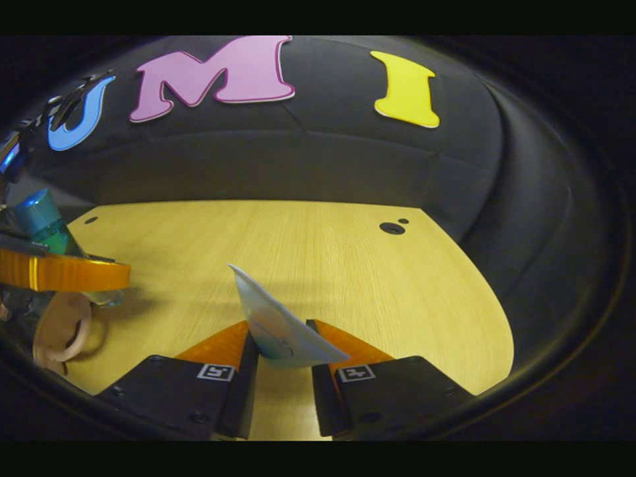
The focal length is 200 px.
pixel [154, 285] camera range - 7.8 in
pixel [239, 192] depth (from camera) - 18.8 in
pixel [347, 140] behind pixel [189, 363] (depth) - 13.3 in
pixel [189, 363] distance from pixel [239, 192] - 19.1 in
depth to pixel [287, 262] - 11.0 in
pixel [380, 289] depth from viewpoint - 9.9 in
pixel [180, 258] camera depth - 10.1 in
